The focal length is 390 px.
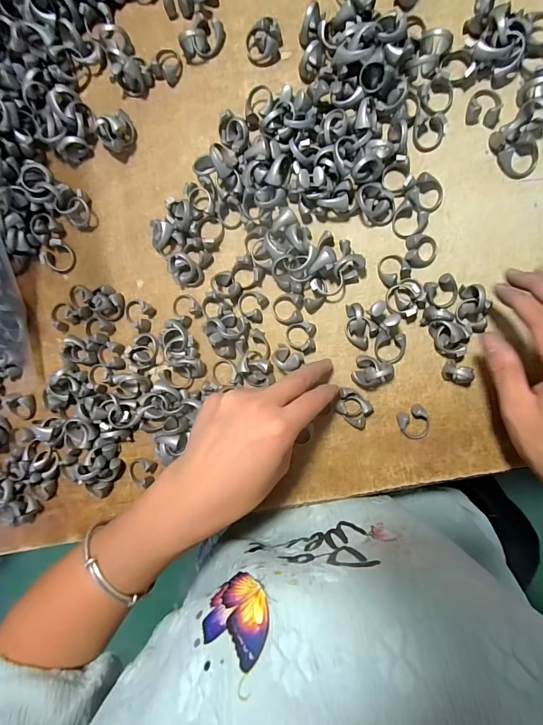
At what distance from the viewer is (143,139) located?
0.320 metres

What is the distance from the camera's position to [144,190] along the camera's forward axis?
32.2 cm

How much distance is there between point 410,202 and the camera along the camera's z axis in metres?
0.289

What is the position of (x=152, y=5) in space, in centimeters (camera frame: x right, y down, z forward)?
(-9.6, -28.6, 31.2)

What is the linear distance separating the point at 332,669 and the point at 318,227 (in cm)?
27.9

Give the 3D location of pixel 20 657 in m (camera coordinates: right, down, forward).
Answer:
(-0.170, 0.200, 0.263)

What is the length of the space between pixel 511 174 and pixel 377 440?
0.727 ft

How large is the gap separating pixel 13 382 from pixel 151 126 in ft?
0.827

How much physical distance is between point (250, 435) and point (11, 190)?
272 millimetres

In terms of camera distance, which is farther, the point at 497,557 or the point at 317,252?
the point at 497,557

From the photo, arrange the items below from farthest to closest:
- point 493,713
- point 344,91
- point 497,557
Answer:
1. point 497,557
2. point 344,91
3. point 493,713

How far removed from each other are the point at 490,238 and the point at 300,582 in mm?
272

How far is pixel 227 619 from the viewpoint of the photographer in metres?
0.199

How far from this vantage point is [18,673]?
25.0cm

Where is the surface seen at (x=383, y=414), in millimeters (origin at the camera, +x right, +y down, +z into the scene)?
(90, 42, 311)

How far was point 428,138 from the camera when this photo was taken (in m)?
0.292

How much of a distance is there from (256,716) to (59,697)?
0.163 metres

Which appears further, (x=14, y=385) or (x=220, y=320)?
(x=14, y=385)

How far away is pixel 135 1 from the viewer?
31.3cm

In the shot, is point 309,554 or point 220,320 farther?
point 220,320

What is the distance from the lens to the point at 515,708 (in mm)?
155

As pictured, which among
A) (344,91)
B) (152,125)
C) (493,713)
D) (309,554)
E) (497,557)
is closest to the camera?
(493,713)

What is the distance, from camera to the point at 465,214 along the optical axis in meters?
0.292
